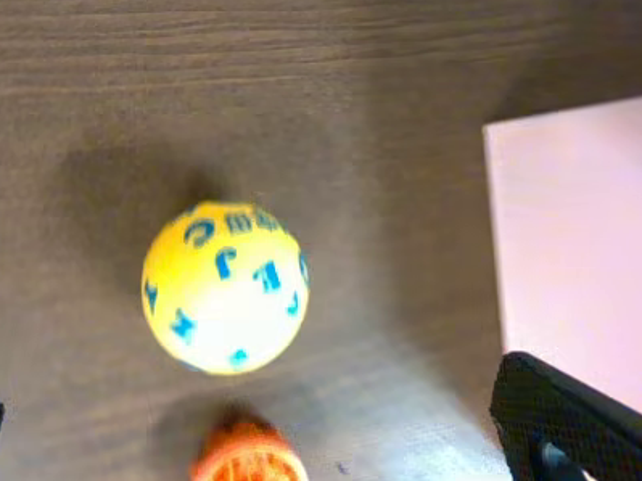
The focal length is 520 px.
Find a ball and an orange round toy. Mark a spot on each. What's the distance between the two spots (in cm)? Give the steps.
Ball: pixel (226, 279), depth ≈ 18.2 cm
Orange round toy: pixel (251, 460), depth ≈ 22.7 cm
Offset in the image plane ≈ 8.7 cm
Depth offset = 22.7 - 18.2 = 4.5 cm
Distance = √(offset in the image plane² + depth offset²) = √(8.7² + 4.5²) = 9.8 cm
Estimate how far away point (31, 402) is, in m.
0.232
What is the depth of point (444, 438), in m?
0.271
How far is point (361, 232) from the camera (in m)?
0.259
